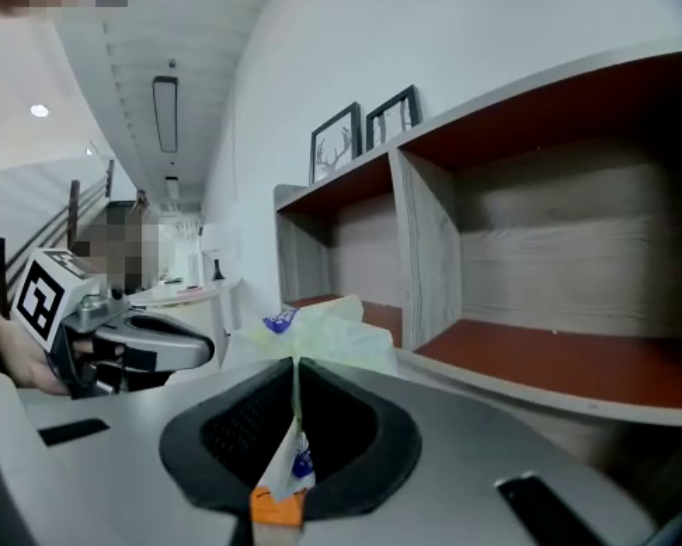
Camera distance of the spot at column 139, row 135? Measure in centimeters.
153.7
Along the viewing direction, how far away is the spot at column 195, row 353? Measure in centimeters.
15.4
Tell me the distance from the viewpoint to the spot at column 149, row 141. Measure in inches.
67.0
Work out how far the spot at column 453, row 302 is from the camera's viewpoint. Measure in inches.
10.7
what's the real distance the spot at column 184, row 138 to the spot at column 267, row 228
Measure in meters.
2.468
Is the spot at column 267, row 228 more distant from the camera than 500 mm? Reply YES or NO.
YES
